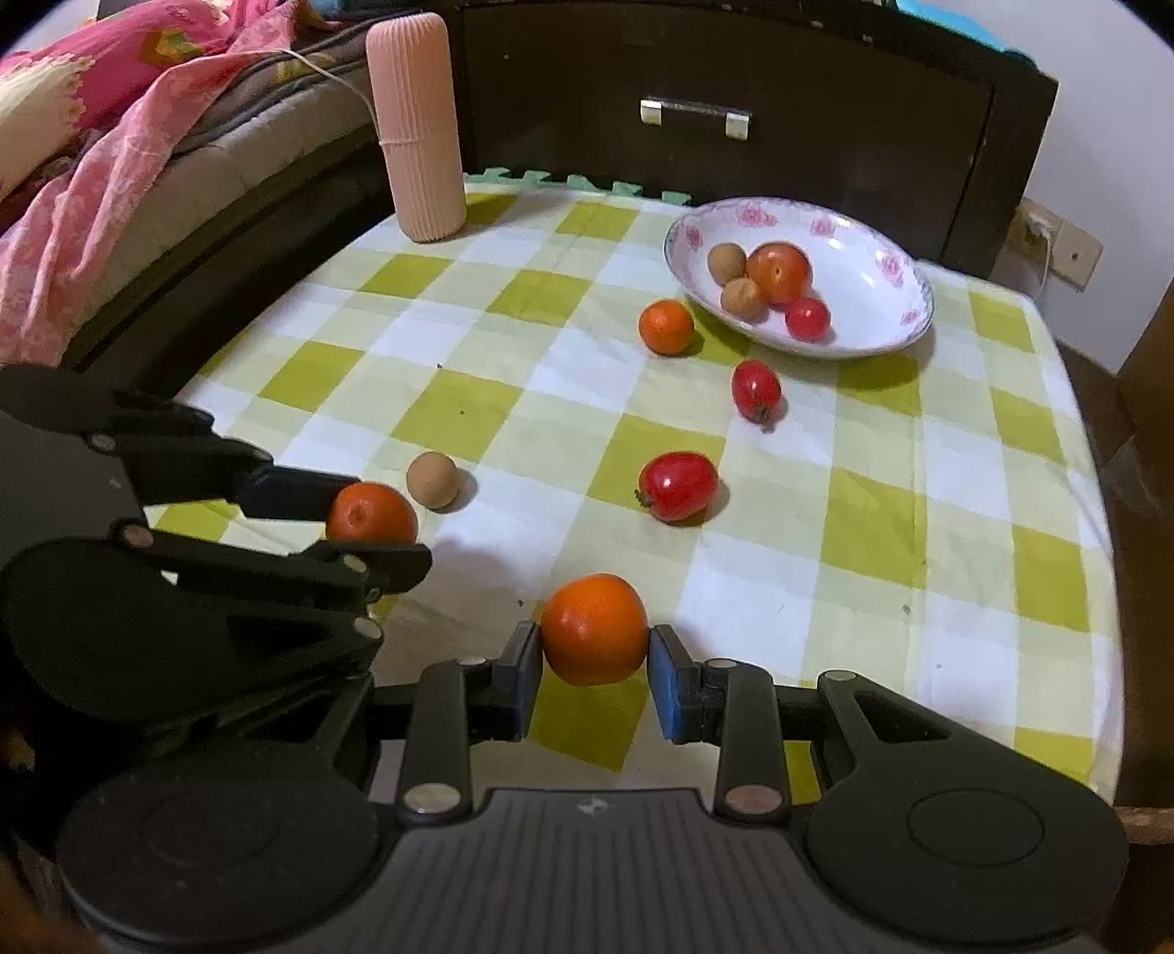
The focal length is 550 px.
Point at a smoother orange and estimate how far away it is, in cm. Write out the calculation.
Position in the image: (593, 624)
Edge pixels: (586, 577), (602, 683)
Apparent size = √((602 − 586)² + (683 − 577)²) = 107 px
Physical size ≈ 2.8 cm
Distance from the camera = focal length × physical size / apparent size = 550 × 2.8 / 107 = 14.4 cm
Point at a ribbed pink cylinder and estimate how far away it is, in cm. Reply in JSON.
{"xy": [409, 64], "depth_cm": 26.2}
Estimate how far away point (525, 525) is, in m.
0.249
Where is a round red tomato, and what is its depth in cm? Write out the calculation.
Position in the image: (679, 485)
Edge pixels: (640, 503), (713, 466)
Apparent size = √((713 − 640)² + (503 − 466)²) = 82 px
Physical size ≈ 3.6 cm
Distance from the camera = focal length × physical size / apparent size = 550 × 3.6 / 82 = 24.1 cm
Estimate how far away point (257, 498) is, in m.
0.152
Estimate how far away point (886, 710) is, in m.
0.078
